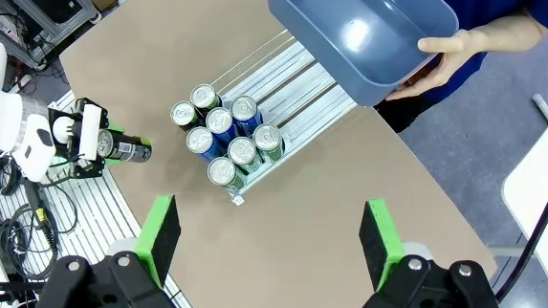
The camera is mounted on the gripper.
Rotate this picture by 180°. Which side is the green can near (268, 139) on relative to the black can near (117, 146), right or left?
Answer:
left
Measured horizontally, which is nearer the right border of the photo: the green can near (268, 139) or the black can near (117, 146)?
Answer:
the green can
